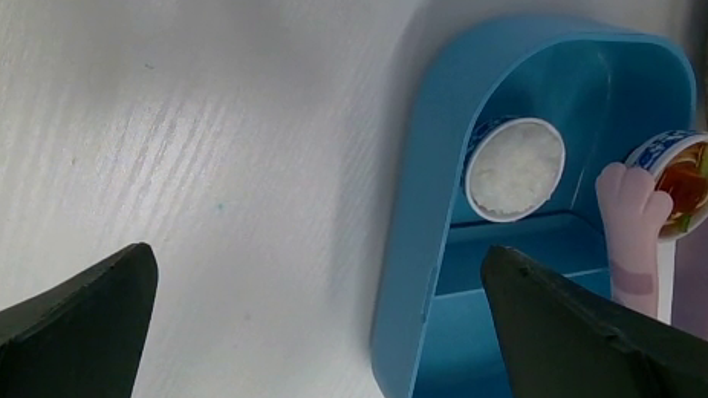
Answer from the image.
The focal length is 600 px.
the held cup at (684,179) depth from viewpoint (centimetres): 21.4
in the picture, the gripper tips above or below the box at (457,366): above
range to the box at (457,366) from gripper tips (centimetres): 17.7
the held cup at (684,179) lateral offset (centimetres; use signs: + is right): 12.9
